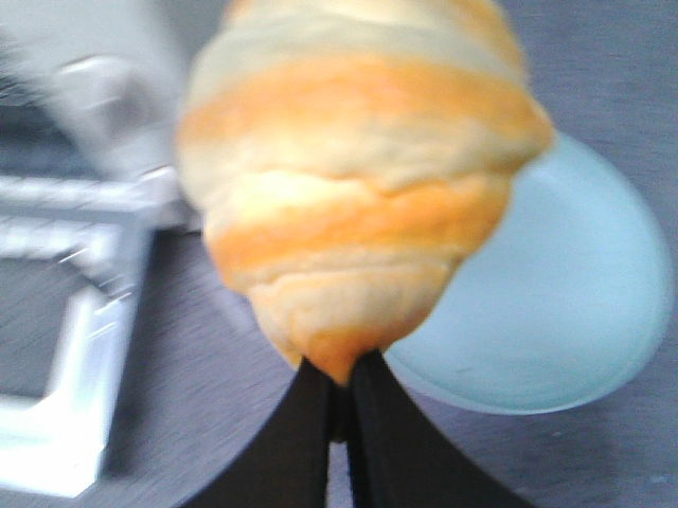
(1) Work out how far the bread at (354, 180) is from the camera's viewpoint.
Solution: 9.8 cm
(2) Find the distance between the bread at (354, 180) and the surface at (588, 92).
Solution: 38.1 cm
(3) I want to know how far the surface at (103, 94) is from the camera.
Solution: 21.6 cm
